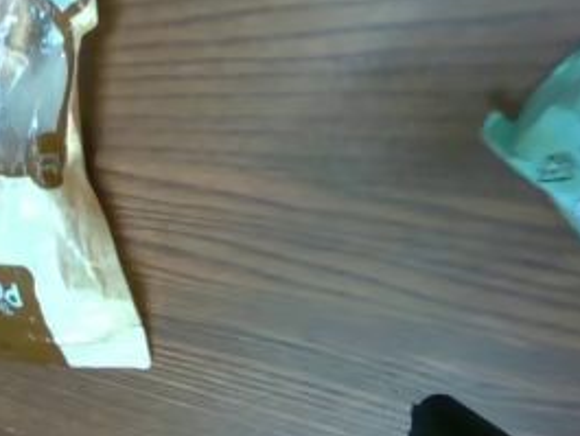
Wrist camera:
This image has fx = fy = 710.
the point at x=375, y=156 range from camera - 28.0 centimetres
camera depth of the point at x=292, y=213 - 29.6 centimetres
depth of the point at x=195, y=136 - 29.7 centimetres
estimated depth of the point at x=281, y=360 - 31.7 centimetres
